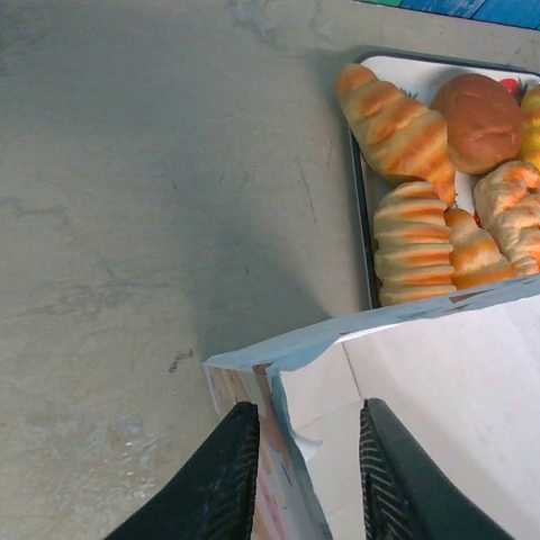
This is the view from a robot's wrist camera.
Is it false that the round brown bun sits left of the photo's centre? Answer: Yes
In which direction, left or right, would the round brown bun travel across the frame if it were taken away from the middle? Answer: Right
